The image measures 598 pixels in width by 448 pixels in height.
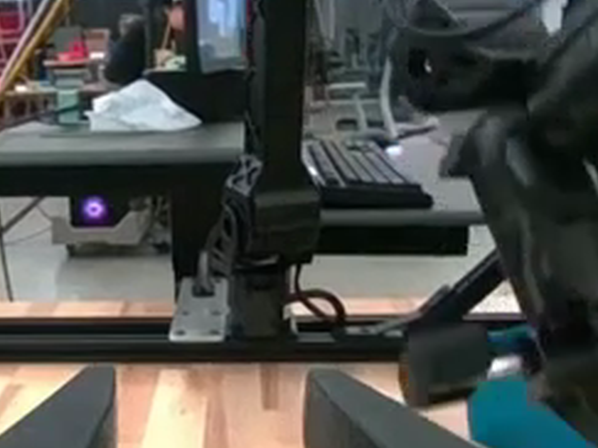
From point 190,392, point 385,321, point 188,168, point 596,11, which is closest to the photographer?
point 596,11

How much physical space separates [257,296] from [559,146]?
1.205ft

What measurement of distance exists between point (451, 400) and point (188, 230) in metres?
0.604

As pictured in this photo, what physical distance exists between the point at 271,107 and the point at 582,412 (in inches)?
14.23

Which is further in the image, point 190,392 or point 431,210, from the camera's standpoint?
point 431,210

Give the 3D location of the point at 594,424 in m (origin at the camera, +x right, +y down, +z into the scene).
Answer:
(0.133, 0.093, 0.395)

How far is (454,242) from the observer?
3.279 ft

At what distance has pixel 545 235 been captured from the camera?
0.401 metres

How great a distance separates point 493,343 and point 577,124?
11.0 centimetres

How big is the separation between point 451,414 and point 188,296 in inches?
11.27

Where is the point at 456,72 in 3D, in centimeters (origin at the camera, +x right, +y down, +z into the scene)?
(8.0, -7.9, 44.5)

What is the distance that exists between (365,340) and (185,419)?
0.196 m

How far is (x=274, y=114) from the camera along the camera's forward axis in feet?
2.203

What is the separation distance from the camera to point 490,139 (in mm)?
433

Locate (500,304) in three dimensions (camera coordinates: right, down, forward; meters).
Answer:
(0.192, 0.079, 0.832)

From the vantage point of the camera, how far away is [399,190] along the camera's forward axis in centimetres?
100.0

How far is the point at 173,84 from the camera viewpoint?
3.798ft

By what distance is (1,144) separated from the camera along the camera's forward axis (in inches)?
42.57

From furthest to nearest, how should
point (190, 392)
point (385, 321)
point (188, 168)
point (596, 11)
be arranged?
point (188, 168) > point (385, 321) > point (190, 392) > point (596, 11)

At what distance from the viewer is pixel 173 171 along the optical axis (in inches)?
38.08

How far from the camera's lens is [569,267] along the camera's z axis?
1.274ft

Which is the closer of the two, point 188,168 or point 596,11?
point 596,11
